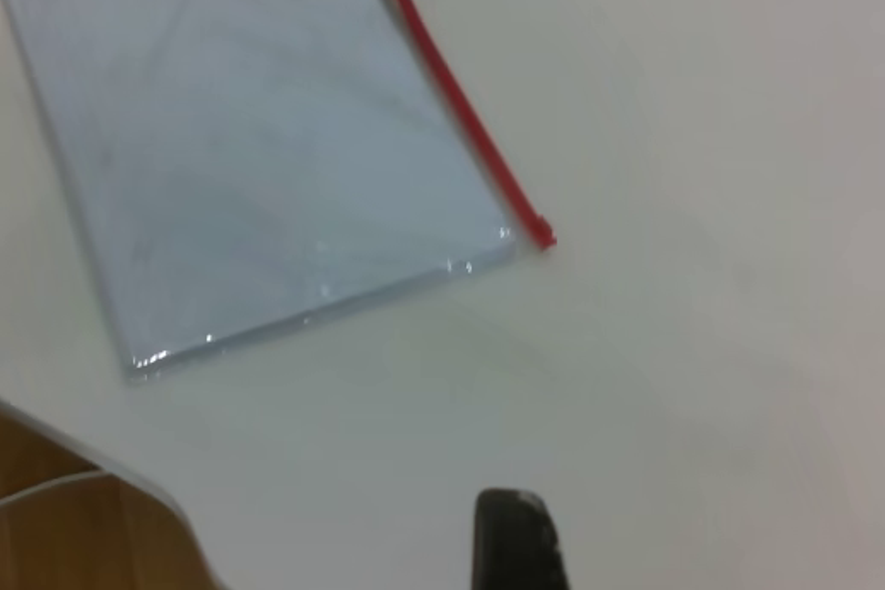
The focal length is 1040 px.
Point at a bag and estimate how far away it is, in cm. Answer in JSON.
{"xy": [253, 115], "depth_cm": 59.6}
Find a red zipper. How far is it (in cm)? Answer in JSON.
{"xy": [441, 81], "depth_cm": 61.6}
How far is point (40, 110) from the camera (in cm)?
59.4
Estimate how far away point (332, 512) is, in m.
0.479
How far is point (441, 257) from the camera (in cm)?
55.4
